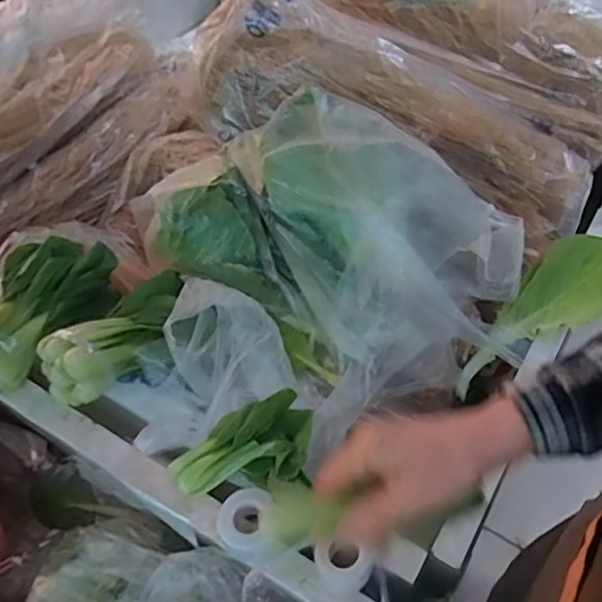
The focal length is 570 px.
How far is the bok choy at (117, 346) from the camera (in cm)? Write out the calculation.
Edge pixels: (40, 365), (182, 285)
True size ≈ 16.7 cm
Size in pixels = √((182 − 40)² + (365 − 285)²) = 163 px
Depth = focal length × true size / size in pixels = 570 × 16.7 / 163 = 58.4 cm
